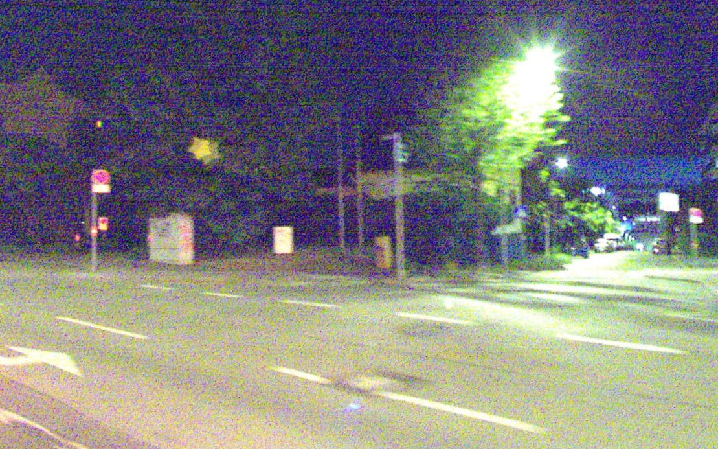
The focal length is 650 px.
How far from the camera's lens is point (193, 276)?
17781 millimetres

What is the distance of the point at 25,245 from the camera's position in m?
37.2

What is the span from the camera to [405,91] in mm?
23686

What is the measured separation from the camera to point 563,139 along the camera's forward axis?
22.9 metres

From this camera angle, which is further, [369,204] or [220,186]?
[369,204]

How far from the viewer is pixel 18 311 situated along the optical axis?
1123 centimetres

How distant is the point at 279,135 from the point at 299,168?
413 centimetres

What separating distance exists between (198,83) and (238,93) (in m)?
1.64

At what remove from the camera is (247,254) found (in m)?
23.4

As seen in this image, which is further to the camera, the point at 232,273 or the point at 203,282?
the point at 232,273

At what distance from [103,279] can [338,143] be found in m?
13.9

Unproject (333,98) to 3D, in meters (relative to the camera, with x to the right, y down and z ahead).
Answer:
(-0.95, -4.71, 25.13)

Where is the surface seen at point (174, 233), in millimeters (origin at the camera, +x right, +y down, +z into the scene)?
(-6171, 286, 23107)

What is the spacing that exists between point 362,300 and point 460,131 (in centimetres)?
1356

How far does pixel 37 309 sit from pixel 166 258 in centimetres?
1187

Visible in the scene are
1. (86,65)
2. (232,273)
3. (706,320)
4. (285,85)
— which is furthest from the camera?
(86,65)

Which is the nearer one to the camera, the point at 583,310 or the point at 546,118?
the point at 583,310

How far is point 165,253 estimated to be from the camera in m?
23.5

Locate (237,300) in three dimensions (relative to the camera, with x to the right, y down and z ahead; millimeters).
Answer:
(-2102, 1302, 11842)

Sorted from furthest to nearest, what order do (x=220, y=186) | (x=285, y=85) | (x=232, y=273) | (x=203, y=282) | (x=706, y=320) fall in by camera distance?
(x=285, y=85), (x=220, y=186), (x=232, y=273), (x=203, y=282), (x=706, y=320)

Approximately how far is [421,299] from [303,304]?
1968mm

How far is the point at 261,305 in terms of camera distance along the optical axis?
11.1 m

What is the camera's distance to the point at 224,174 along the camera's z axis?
21.8 m
